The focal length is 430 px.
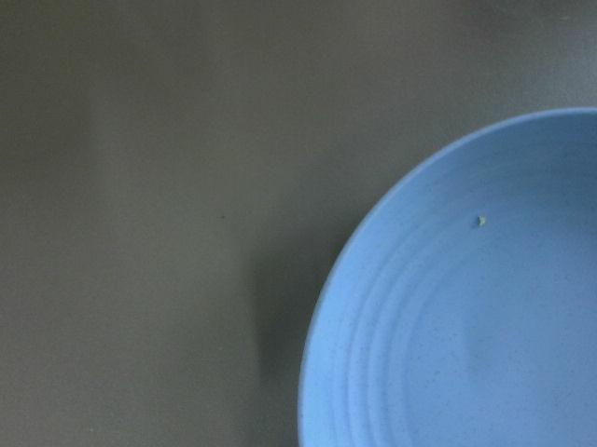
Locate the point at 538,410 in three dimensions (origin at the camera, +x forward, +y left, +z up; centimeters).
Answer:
(18.7, -10.4, -8.0)

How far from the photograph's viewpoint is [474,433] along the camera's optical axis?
0.607ft

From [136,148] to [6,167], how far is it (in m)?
0.06

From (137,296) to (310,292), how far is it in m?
0.07

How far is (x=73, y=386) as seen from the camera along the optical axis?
186mm

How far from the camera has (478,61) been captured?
0.20 m

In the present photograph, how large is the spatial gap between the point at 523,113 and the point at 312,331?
0.463ft

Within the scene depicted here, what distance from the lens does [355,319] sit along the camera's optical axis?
0.18 meters

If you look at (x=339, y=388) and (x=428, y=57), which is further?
(x=428, y=57)

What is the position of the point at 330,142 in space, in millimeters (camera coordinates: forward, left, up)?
(196, -15, 37)

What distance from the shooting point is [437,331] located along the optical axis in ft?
0.61

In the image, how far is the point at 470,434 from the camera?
185 mm

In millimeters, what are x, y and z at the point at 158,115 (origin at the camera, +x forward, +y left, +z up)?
(193, 63, 49)

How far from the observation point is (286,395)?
0.19 meters

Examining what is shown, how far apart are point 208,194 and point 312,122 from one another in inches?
2.23

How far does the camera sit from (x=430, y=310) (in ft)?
0.61

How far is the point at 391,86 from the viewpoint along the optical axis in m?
0.20

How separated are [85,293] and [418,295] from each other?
14.4 cm

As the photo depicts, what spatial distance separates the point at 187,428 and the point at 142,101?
0.14m
